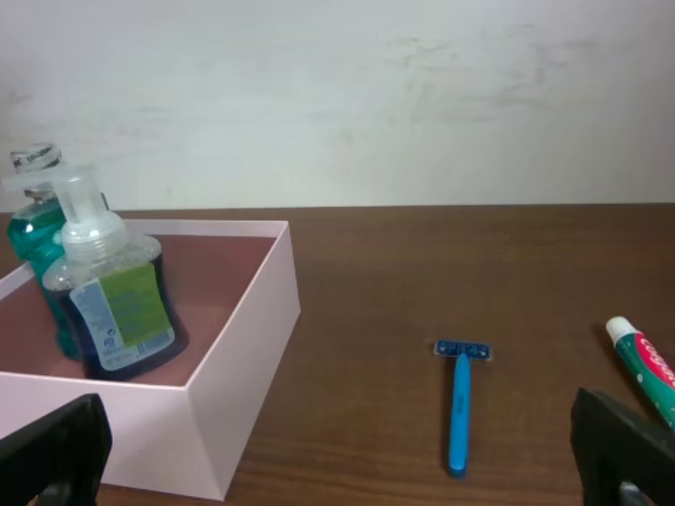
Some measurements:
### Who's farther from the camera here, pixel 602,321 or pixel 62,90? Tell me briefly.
I'd go with pixel 62,90.

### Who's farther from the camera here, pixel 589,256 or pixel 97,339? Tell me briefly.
I'd go with pixel 589,256.

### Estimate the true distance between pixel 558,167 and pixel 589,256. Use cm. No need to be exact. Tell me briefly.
About 15 centimetres apart.

